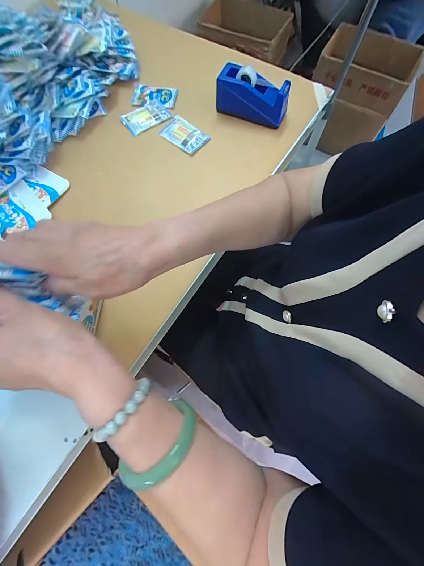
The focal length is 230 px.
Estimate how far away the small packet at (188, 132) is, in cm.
51.2
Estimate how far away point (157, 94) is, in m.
0.539
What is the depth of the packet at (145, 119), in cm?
52.5
